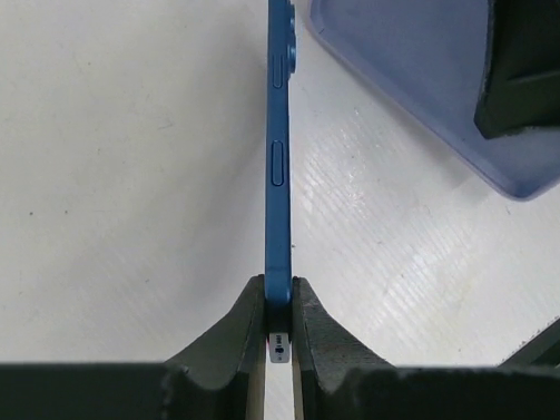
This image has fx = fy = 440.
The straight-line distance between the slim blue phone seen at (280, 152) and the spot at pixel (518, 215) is 0.176 m.
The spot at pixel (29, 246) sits 0.230 m from the camera.
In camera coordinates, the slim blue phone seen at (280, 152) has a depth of 0.141 m.
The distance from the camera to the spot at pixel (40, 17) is 0.231 m.
